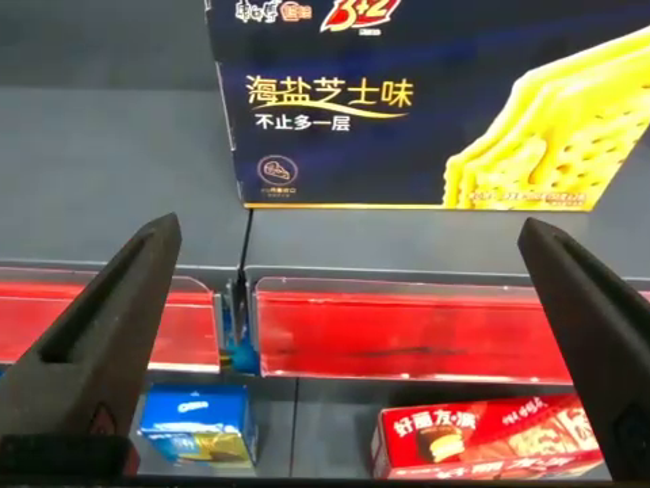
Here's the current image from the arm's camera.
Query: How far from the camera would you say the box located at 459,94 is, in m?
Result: The depth is 0.160 meters.
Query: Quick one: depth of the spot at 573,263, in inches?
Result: 4.0 inches or so.
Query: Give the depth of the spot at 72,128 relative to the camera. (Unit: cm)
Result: The depth is 24.1 centimeters.
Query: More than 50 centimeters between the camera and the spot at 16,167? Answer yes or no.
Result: No.
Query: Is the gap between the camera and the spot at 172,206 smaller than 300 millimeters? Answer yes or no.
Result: Yes.
